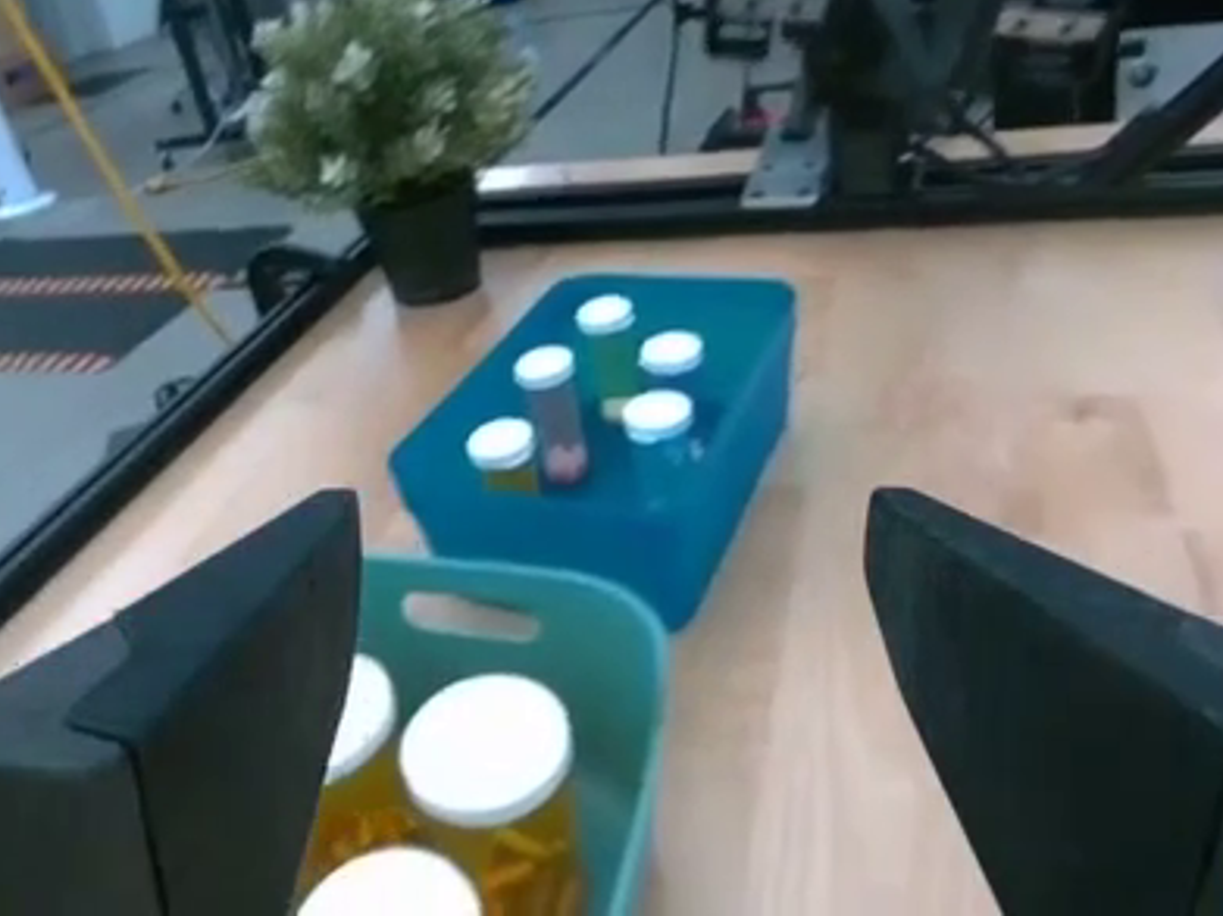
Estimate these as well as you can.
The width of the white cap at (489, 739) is 45 millimetres.
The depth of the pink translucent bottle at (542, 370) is 453 millimetres.
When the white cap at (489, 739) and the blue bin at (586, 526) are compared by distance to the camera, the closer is the white cap.
